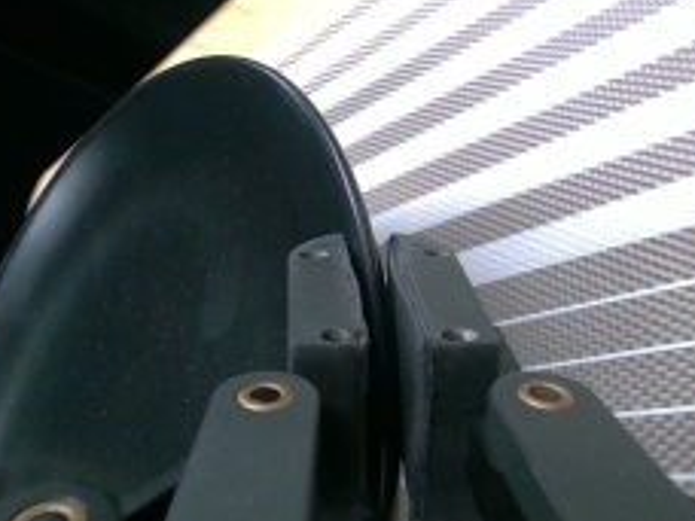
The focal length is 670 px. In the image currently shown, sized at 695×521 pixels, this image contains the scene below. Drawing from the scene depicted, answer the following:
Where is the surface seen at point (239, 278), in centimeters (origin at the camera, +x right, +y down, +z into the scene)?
(-3.0, 0.5, 18.0)

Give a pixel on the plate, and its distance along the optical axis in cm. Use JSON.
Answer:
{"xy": [156, 312], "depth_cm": 20.6}

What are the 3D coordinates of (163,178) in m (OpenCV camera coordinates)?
(-0.061, -0.027, 0.215)

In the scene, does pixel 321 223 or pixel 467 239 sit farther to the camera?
pixel 467 239

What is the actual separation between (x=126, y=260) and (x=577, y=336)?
0.476 ft

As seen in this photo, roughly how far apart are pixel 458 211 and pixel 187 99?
90 millimetres

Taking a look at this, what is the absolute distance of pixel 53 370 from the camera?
228mm

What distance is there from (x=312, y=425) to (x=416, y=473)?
22 millimetres

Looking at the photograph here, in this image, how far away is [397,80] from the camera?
23.4cm

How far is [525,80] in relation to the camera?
19.0cm

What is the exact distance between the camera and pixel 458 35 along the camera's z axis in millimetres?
216

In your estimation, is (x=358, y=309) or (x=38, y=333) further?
(x=38, y=333)

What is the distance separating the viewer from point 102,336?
21.9cm

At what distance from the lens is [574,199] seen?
0.547ft

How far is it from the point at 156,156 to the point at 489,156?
0.351ft

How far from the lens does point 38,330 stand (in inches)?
9.35

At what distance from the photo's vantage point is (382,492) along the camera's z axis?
0.085 meters

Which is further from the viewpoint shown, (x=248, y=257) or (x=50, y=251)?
(x=50, y=251)
